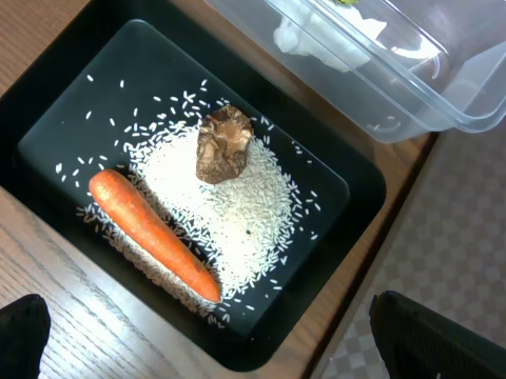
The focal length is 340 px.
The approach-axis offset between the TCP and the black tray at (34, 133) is twenty centimetres.
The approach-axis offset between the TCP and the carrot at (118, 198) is fifteen centimetres.
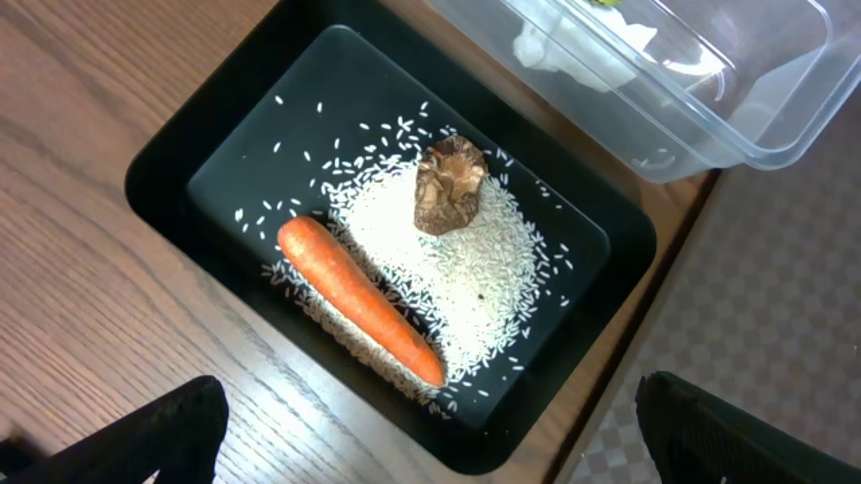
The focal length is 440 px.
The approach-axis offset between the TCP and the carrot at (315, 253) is fifteen centimetres.
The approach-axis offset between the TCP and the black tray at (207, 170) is twenty centimetres.
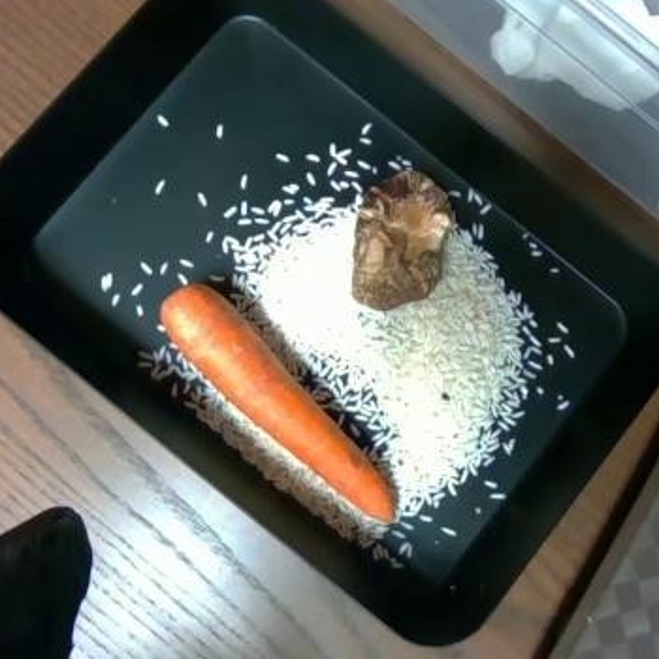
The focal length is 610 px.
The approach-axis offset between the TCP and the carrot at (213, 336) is fifteen centimetres.
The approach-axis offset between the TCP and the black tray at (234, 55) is twenty-five centimetres.
